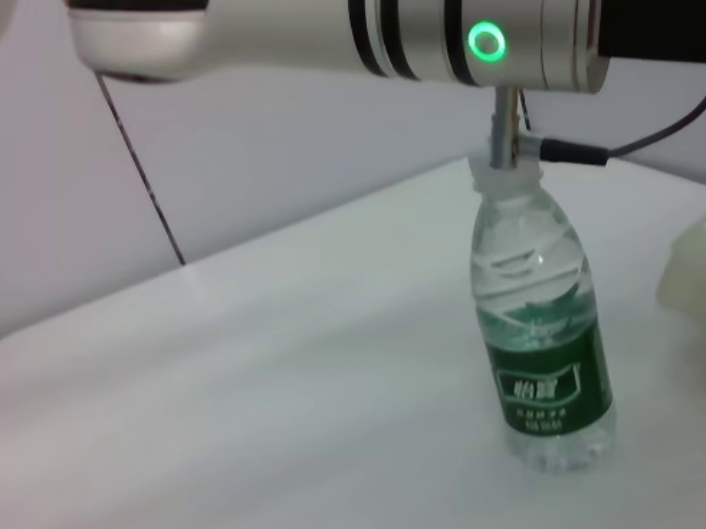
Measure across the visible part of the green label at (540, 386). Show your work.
Real size: about 5.7 cm
Endpoints: (499, 396), (606, 370)
Size in the image = sqrt((606 - 499)^2 + (396 - 370)^2) = 110 px
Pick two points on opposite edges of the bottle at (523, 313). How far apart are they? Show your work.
Real size: about 5.8 cm
Endpoints: (479, 322), (594, 299)
Size in the image = sqrt((594 - 479)^2 + (322 - 299)^2) = 117 px
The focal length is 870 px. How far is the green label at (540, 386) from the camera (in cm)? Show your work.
Depth = focal length * real size / size in the image = 870 * 5.7 / 110 = 45.1 cm
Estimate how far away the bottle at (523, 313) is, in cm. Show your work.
Depth = focal length * real size / size in the image = 870 * 5.8 / 117 = 43.1 cm
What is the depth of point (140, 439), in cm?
59.6
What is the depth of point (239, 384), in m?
0.633
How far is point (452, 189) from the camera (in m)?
0.890
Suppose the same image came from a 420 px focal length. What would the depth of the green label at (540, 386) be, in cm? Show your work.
Depth = focal length * real size / size in the image = 420 * 5.7 / 110 = 21.8 cm
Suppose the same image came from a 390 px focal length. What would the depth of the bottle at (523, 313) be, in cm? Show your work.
Depth = focal length * real size / size in the image = 390 * 5.8 / 117 = 19.3 cm
